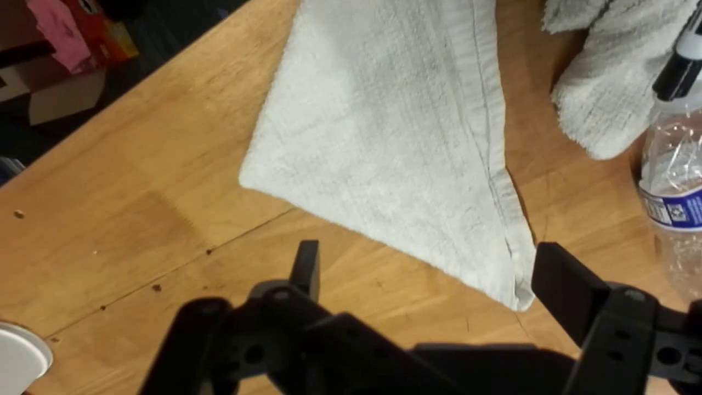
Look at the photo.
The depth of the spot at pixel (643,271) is 38 cm.
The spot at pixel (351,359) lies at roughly 8 cm from the camera.
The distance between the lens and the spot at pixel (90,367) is 47 cm.
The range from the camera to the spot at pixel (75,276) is 39 cm.
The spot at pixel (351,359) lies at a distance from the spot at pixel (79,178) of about 34 cm.
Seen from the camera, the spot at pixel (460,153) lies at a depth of 31 cm.
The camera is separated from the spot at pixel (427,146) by 30 cm.
